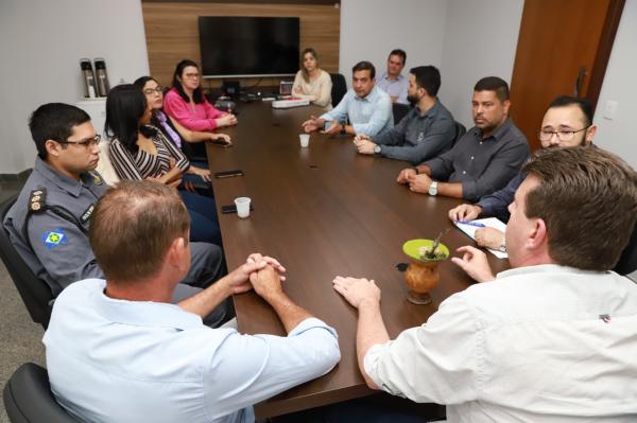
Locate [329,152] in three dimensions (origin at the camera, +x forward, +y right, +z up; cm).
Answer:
(283, 8, 41)

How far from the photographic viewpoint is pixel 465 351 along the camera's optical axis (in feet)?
2.56

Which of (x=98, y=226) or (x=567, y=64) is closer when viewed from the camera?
(x=98, y=226)

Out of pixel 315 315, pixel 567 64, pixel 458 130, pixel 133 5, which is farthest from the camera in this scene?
pixel 133 5

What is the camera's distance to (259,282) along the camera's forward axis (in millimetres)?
1284

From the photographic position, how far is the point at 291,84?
5145mm

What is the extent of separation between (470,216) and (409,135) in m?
1.51

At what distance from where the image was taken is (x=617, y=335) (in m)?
0.75

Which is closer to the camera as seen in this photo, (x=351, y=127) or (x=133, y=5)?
(x=351, y=127)

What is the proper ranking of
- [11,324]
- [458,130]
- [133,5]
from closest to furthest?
1. [11,324]
2. [458,130]
3. [133,5]

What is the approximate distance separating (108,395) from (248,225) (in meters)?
1.00

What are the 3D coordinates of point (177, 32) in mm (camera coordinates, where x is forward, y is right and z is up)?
(4969, -1691, 2156)

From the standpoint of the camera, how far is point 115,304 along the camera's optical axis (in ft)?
2.84

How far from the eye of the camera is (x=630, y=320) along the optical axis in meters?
0.77

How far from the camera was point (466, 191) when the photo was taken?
2.07 meters

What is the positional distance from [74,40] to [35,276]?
4191 mm

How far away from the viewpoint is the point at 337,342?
3.42ft

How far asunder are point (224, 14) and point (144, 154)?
3.24m

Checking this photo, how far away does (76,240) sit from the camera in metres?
1.45

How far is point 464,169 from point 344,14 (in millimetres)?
3685

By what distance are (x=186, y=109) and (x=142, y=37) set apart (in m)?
1.96

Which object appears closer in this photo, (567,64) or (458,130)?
(458,130)

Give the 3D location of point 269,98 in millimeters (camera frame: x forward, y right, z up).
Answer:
(4812, -575, 1322)
